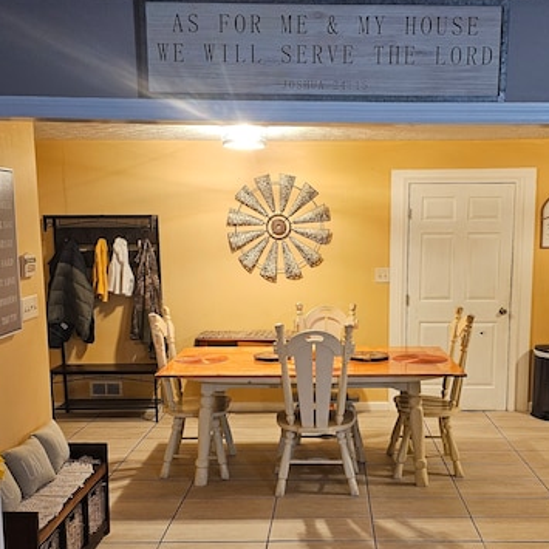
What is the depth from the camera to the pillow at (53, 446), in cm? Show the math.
Edge pixels: (40, 427), (64, 465)
Physical span parallel to the image plane ≈ 20.6 cm
Apparent span = √((64 - 40)² + (465 - 427)²) = 45 px
Focal length ≈ 770 px
Depth = focal length · physical span / apparent span = 770 · 20.6 / 45 = 352.5 cm
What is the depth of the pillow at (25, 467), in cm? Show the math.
Edge pixels: (19, 444), (41, 488)
Physical span parallel to the image plane ≈ 20.6 cm
Apparent span = √((41 - 19)² + (488 - 444)²) = 49 px
Depth = focal length · physical span / apparent span = 770 · 20.6 / 49 = 323.7 cm
